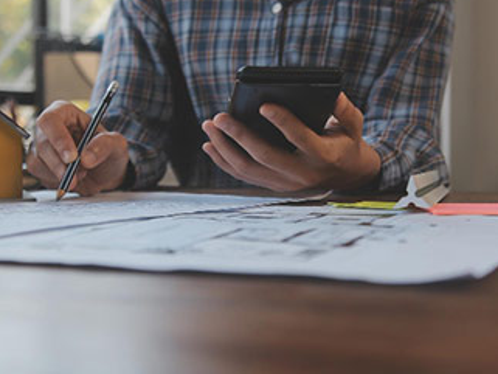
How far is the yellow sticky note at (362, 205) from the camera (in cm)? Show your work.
Endpoints: (329, 204), (395, 204)
Physical size ≈ 5.8 cm
Size in the image = 395 − 329 = 66 px
Focal length ≈ 750 px
Depth = focal length × physical size / size in the image = 750 × 5.8 / 66 = 65.9 cm
